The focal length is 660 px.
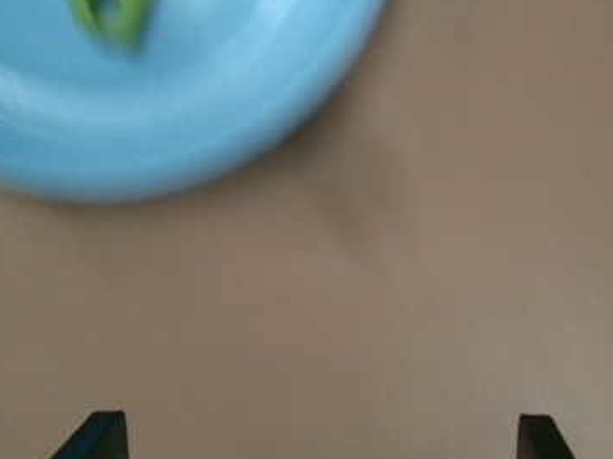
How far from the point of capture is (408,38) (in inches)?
9.05

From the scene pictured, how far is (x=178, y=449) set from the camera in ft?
0.825

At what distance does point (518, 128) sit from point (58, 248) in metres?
0.170

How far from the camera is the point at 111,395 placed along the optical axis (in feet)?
0.820

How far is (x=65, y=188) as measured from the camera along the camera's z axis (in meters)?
0.217

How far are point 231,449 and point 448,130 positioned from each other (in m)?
0.142

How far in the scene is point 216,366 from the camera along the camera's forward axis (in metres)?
0.247

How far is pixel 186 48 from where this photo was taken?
22.9cm

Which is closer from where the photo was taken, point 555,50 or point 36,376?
point 555,50

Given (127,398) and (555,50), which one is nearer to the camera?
(555,50)

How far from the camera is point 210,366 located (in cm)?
24.7

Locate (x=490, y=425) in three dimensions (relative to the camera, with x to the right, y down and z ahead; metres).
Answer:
(0.069, 0.074, 0.246)

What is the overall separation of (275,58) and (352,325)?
0.099 meters

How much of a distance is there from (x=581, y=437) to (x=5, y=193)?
229 millimetres

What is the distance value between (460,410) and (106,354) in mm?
131

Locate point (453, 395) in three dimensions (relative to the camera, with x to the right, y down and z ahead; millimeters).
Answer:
(55, 62, 245)

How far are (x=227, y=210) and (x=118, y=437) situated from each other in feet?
0.340

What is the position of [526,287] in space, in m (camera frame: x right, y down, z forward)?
(0.082, 0.021, 0.239)

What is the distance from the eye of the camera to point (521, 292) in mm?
240

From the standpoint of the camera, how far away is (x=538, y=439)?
0.438 ft
